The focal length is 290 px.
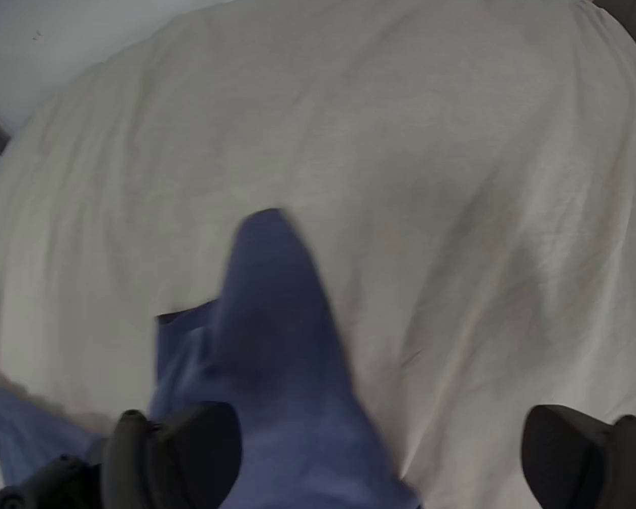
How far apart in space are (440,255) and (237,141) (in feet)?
0.57

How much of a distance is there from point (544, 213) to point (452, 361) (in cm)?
10.5

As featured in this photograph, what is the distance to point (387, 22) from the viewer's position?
0.859ft

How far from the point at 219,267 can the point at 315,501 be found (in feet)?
0.46

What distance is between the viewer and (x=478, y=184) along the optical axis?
0.15 meters

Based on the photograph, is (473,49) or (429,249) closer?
(429,249)

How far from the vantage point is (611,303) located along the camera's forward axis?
0.10m

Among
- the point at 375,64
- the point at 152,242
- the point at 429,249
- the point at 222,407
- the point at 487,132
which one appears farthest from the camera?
the point at 375,64

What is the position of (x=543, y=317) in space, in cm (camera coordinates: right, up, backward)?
(11.4, -3.2, -11.3)

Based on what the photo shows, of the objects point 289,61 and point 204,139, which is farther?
point 289,61

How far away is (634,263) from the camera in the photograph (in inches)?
4.00

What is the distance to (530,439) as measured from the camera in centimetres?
6.6

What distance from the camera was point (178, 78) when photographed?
0.30 m

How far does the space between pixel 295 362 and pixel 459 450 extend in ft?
0.30

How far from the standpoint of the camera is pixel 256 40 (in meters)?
0.30

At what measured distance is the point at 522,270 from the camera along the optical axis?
0.12 metres

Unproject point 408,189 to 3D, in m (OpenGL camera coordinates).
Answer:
(0.052, 0.039, -0.161)

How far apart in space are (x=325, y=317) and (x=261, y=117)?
0.17 metres

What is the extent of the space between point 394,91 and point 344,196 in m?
0.11

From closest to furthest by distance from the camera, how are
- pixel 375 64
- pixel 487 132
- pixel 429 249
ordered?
pixel 429 249 → pixel 487 132 → pixel 375 64

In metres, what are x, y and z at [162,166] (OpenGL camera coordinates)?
(-0.140, 0.077, -0.228)

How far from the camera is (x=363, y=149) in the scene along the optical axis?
0.593 feet

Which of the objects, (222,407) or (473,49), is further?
(473,49)
